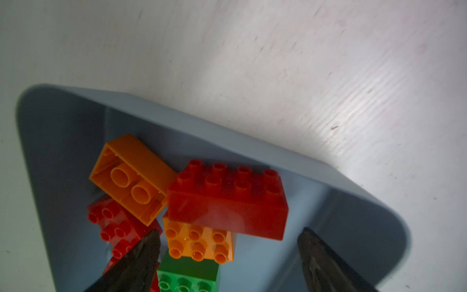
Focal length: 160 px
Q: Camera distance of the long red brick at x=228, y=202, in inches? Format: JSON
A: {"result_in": 3.5}
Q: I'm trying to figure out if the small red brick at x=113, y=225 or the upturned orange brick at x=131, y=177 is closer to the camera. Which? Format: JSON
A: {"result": "upturned orange brick"}
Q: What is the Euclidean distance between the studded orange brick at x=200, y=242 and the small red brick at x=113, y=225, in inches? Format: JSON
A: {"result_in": 2.7}
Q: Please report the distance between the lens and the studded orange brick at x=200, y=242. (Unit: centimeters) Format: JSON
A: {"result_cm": 11.2}
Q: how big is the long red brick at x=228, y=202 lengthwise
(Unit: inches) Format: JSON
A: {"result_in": 2.6}
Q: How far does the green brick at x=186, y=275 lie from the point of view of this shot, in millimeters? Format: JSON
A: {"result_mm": 123}
